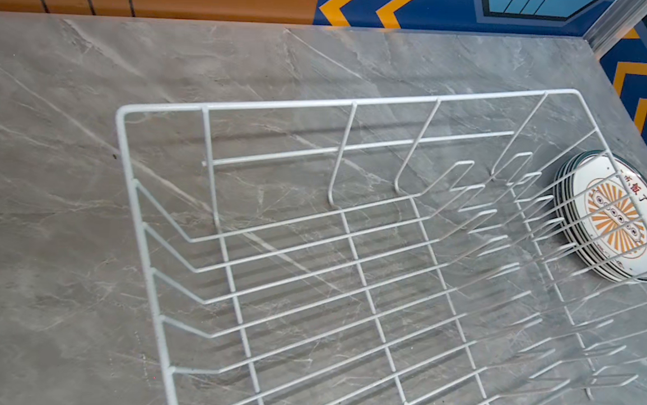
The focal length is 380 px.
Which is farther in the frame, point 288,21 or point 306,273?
point 288,21

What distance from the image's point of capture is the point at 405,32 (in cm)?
55.3

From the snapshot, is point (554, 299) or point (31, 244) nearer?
point (31, 244)

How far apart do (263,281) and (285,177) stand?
0.342 feet

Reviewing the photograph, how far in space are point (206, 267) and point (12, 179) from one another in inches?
6.15

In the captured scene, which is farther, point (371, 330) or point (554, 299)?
point (554, 299)

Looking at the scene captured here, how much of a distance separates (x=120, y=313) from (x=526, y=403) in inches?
15.10

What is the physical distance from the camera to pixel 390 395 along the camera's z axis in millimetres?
322

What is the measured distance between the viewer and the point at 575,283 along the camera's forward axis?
0.428 metres

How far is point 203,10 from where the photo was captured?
0.484 meters

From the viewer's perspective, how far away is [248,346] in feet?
0.997

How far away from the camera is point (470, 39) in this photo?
1.909 feet

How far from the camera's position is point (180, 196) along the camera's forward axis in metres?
0.366

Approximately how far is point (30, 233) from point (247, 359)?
0.187m

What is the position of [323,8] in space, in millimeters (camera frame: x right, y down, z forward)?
(5, -229, 519)

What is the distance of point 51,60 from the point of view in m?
0.397

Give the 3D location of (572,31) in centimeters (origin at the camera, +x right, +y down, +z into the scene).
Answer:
(48.4, -31.0, 69.9)

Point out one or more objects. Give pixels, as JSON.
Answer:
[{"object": "white wire dish rack", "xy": [153, 290]}]
